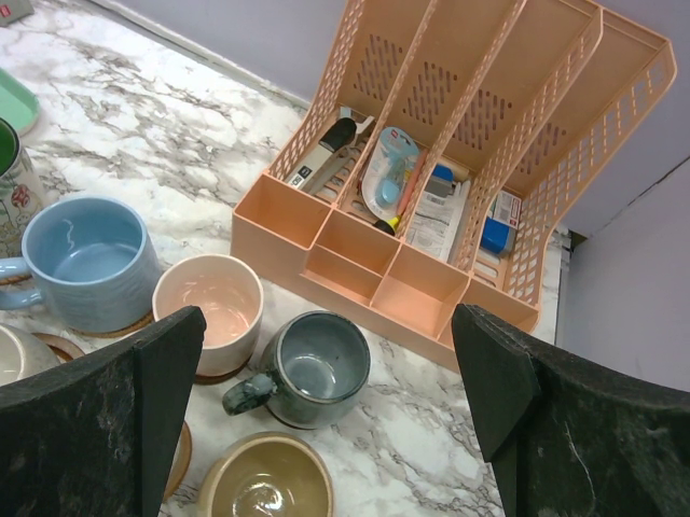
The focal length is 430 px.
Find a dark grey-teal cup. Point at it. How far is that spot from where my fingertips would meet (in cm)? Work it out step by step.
Where the fingertips would meet: pixel (327, 312), depth ~ 14.9 cm
Dark grey-teal cup: pixel (315, 365), depth ~ 42.6 cm
Ahead = object depth - fingertip depth = 42.6 - 14.9 = 27.7 cm
Right of the fingertips ~ -2.5 cm
Down from the fingertips ~ 8.7 cm
Straight-line distance = sqrt(ahead**2 + right**2 + down**2) = sqrt(27.7**2 + (-2.5)**2 + 8.7**2) = 29.1 cm
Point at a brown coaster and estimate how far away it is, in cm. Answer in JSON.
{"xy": [63, 347], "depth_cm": 37.5}
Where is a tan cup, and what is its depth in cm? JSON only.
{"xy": [219, 284], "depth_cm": 40.1}
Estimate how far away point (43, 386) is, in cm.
8.0
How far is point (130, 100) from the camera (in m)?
0.560
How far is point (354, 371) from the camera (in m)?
0.387
